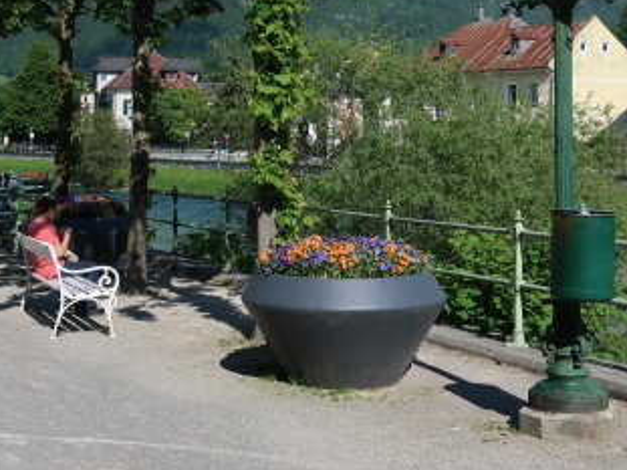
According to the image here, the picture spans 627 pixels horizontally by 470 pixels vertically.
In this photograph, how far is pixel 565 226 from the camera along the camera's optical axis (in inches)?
315

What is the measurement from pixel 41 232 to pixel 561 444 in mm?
6773

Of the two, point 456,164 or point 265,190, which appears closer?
point 265,190

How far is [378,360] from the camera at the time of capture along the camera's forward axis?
29.6 ft

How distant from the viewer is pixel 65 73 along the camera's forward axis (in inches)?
747

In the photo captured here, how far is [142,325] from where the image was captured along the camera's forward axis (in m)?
11.9

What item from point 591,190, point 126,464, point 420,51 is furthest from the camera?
point 420,51

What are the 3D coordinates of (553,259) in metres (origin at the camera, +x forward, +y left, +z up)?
(8.07, -1.59, -0.15)

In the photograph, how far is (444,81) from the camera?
22.0 m

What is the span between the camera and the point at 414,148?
63.5 feet

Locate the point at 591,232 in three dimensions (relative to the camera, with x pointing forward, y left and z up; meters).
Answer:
(7.93, -1.81, 0.02)

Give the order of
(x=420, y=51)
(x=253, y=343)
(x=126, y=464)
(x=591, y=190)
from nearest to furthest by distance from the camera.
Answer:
(x=126, y=464) → (x=253, y=343) → (x=591, y=190) → (x=420, y=51)

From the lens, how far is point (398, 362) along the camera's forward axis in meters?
9.19

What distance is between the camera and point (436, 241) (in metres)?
17.6

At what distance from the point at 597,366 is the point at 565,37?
2.88 metres

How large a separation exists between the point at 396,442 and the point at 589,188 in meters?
11.5

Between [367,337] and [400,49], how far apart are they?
20786 mm

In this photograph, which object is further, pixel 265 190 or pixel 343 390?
pixel 265 190

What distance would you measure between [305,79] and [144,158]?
4.05 meters

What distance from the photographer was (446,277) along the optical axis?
12258mm

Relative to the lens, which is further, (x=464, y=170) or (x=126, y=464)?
(x=464, y=170)

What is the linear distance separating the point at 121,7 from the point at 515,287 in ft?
32.2

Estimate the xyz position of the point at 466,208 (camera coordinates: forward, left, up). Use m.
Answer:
(18.34, -2.33, 0.41)
